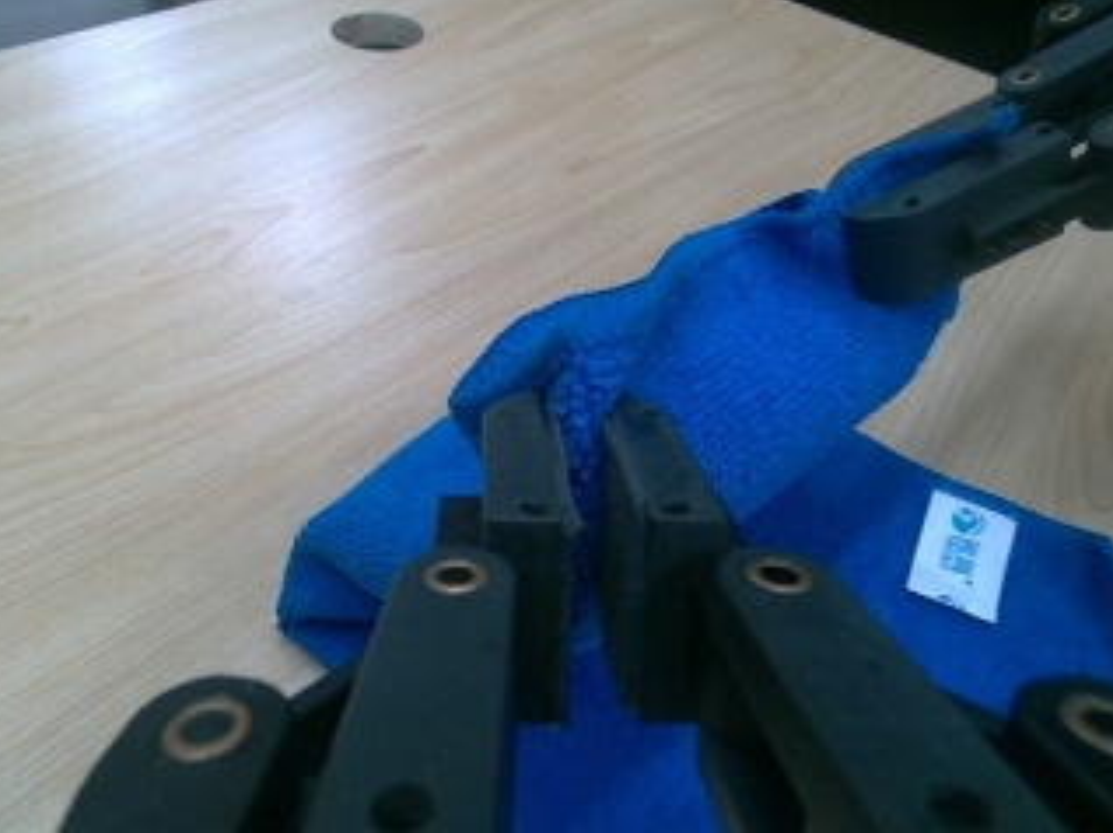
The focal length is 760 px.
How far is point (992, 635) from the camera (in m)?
0.19
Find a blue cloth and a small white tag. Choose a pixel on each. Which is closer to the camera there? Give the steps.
Blue cloth: pixel (729, 362), depth ≈ 12.0 cm
Small white tag: pixel (964, 554), depth ≈ 20.4 cm
Comparison: 12.0 < 20.4
Answer: blue cloth
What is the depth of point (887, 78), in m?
0.42
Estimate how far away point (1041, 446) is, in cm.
24.3
